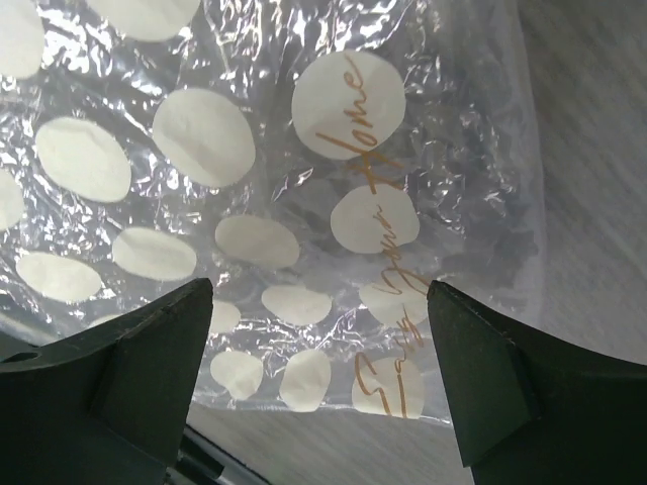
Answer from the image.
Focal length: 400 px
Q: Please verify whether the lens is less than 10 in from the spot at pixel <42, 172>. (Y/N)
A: Y
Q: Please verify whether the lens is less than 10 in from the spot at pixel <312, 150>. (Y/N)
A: Y
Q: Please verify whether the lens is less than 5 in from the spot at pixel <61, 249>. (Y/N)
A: N
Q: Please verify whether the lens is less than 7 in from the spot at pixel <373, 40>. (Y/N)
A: Y
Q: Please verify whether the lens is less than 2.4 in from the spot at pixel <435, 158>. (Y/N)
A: N
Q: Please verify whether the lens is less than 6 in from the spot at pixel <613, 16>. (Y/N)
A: Y
